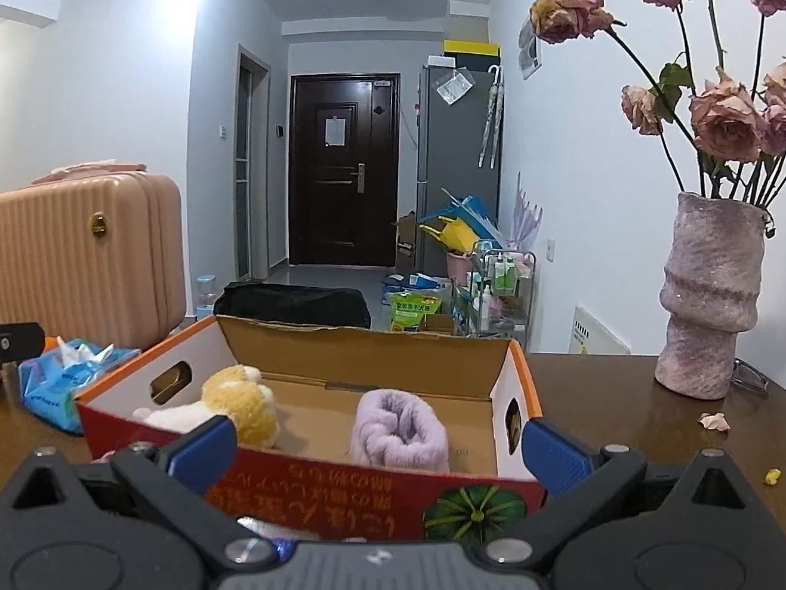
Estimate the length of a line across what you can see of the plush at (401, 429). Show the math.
True size ≈ 6.4 cm
Opposite edges: (354, 425), (445, 433)
Apparent size = sqrt((445 - 354)^2 + (433 - 425)^2) = 91 px
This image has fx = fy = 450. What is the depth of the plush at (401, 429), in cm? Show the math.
Distance = focal length * true size / apparent size = 450 * 6.4 / 91 = 31.6 cm
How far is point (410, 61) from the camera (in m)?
4.12
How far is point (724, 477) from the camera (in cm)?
6.5
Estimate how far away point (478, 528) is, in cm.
23.3
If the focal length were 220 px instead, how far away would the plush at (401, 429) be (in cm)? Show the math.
Distance = focal length * true size / apparent size = 220 * 6.4 / 91 = 15.5 cm
